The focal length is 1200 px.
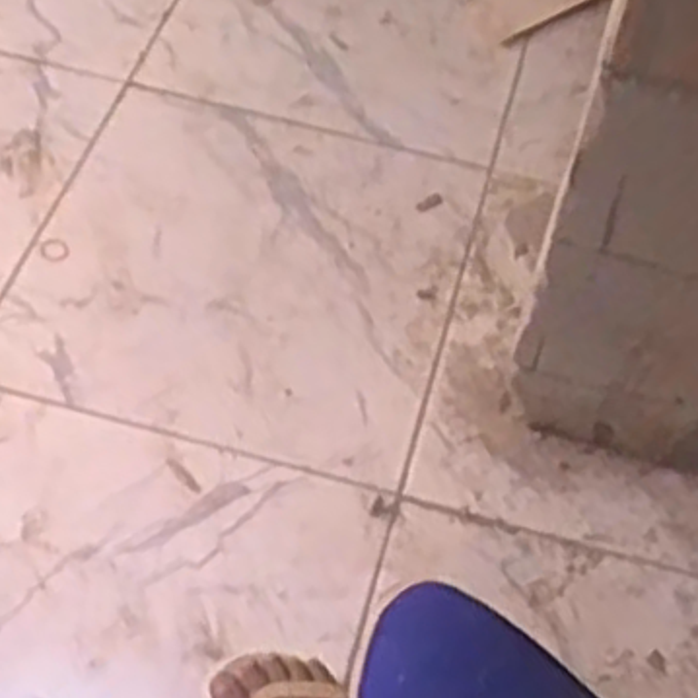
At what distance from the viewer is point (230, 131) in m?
1.551

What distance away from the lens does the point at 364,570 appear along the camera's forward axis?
1.234m

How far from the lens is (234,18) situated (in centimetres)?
166.8

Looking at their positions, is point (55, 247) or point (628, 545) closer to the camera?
point (628, 545)

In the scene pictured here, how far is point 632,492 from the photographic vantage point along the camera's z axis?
128.7cm

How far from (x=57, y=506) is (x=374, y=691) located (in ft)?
2.243

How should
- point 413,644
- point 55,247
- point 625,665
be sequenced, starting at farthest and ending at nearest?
point 55,247 → point 625,665 → point 413,644

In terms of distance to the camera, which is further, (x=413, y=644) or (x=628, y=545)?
(x=628, y=545)

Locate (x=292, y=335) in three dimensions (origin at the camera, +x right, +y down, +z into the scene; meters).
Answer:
(-0.064, -0.016, 1.376)

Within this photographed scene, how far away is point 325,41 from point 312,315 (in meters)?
0.468

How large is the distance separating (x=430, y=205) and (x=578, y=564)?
49.2cm

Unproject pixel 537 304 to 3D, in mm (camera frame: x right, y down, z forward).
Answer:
(182, -44, 1150)

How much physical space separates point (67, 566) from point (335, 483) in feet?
0.935

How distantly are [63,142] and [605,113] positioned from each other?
825 mm

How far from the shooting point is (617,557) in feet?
4.113

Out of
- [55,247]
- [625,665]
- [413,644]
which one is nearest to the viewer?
[413,644]

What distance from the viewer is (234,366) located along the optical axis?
1.351 m

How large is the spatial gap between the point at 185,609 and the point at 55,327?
384 millimetres

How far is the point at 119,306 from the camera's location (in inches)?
54.85

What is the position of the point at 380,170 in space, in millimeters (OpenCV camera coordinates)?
(40, -232, 1539)

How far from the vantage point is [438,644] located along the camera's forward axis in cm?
63.1

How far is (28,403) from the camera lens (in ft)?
4.329

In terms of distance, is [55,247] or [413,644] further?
[55,247]
